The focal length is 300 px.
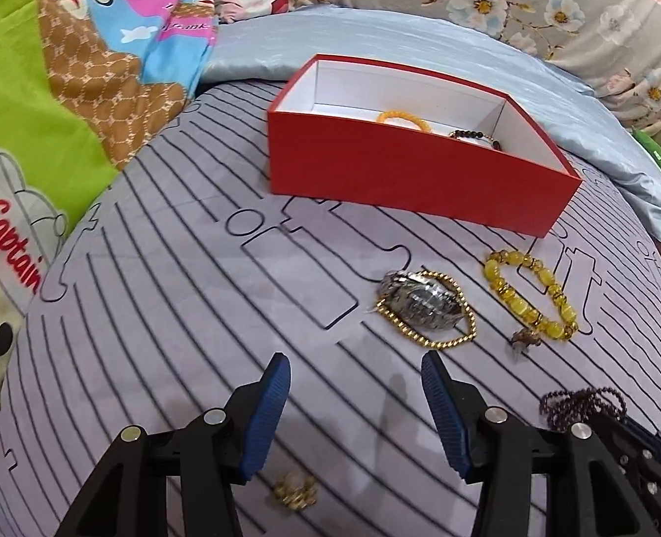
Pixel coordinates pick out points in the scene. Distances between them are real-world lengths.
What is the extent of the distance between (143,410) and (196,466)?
3.58 inches

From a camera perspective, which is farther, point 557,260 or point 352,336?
point 557,260

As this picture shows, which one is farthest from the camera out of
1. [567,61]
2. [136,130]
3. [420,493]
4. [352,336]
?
[567,61]

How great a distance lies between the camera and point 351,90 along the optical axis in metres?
0.30

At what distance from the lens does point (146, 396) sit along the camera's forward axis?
0.404 ft

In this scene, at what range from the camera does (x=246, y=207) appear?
20.3cm

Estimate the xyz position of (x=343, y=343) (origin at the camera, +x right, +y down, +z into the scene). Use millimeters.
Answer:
(6, 38, 150)

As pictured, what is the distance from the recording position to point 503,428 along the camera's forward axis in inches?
2.49

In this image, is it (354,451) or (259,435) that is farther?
(354,451)

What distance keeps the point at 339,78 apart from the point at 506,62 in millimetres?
713

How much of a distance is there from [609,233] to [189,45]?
618 millimetres

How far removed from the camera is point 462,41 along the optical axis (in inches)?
26.86

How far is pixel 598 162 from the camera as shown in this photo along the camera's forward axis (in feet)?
1.09

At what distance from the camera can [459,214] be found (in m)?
0.21

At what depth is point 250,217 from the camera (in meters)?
0.20

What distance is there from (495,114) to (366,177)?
231 millimetres

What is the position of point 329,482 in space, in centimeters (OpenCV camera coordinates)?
(-0.2, 9.3, 10.9)

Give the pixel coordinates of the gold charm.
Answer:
(296, 497)
